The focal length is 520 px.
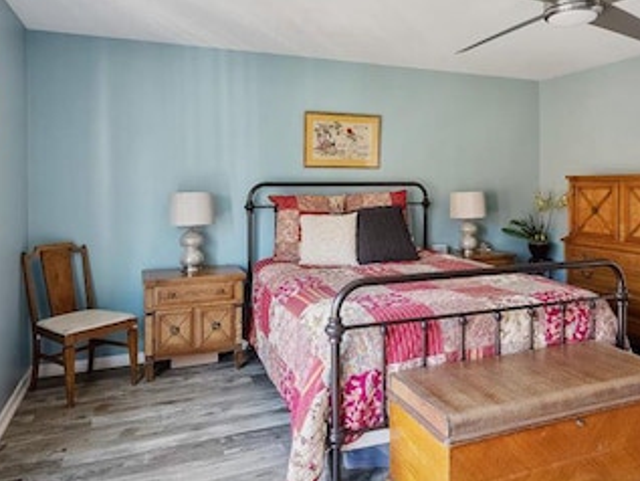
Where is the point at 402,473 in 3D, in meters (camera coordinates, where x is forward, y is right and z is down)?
(2.14, 0.34, 0.92)

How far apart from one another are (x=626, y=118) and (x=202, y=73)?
3664 millimetres

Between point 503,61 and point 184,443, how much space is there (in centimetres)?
391

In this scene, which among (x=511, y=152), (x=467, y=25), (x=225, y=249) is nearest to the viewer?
(x=467, y=25)

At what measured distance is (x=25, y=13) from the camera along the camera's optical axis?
3.56 m

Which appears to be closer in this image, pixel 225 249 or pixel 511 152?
pixel 225 249

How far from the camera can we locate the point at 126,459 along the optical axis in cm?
281

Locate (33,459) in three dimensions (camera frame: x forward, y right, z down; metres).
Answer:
(2.84, -1.40, 1.07)

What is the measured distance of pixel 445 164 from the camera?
16.5ft

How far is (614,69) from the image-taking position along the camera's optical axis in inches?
174

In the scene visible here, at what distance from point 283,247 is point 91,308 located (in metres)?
1.44

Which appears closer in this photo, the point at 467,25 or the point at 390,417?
the point at 390,417

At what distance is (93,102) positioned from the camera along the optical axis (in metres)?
4.07

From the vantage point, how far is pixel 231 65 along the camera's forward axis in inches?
170

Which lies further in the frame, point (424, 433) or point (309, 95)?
point (309, 95)

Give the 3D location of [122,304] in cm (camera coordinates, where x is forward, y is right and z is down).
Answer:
(426, -150, 47)

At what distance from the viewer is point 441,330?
2.40 meters

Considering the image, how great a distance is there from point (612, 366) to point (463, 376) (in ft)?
2.10

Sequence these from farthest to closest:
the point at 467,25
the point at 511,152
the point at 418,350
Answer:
the point at 511,152 > the point at 467,25 > the point at 418,350

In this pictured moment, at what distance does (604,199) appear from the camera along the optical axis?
4.08 metres

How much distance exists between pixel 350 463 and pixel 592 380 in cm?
126

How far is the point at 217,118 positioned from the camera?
432 cm

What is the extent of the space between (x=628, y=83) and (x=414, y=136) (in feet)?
6.36
